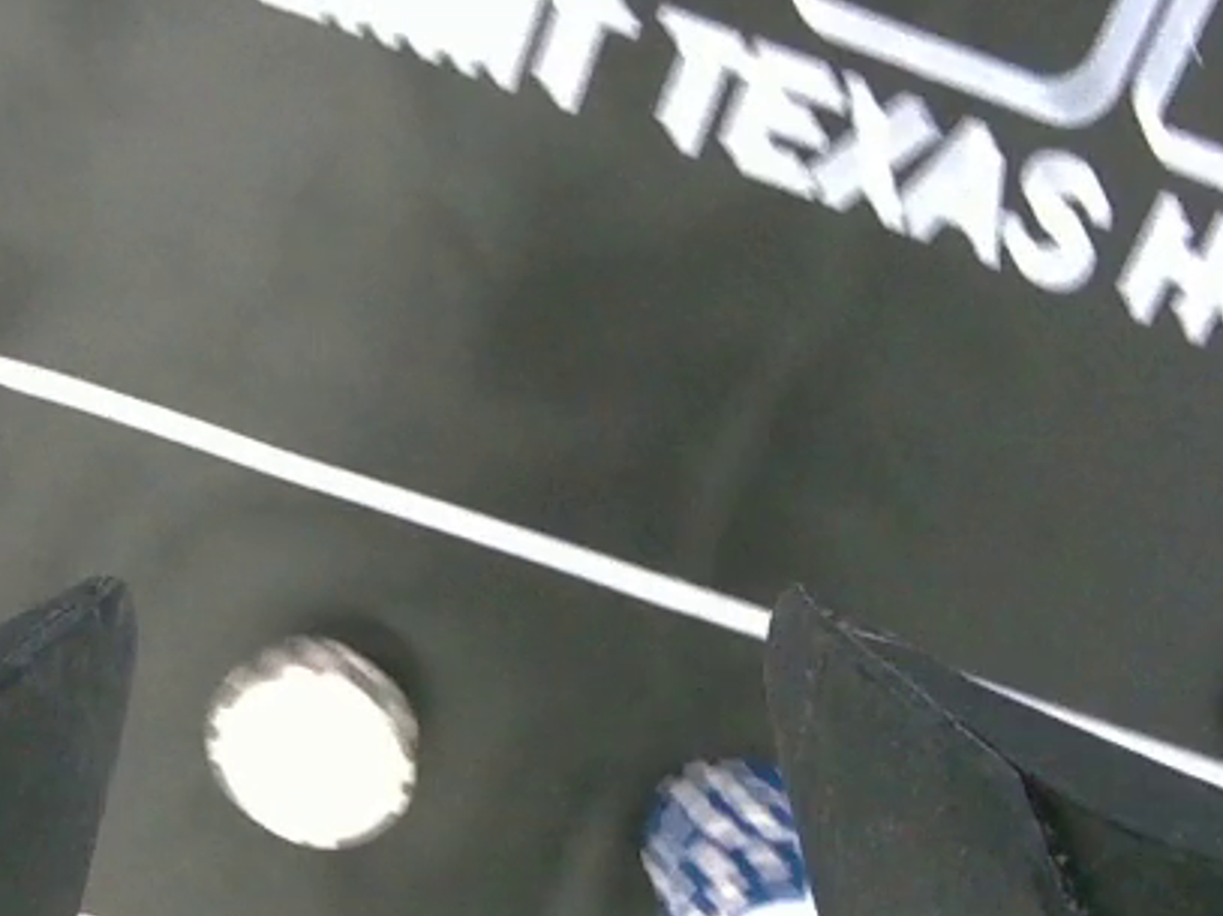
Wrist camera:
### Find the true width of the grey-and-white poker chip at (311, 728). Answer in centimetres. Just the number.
4.8

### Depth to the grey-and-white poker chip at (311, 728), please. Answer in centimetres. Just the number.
25.4

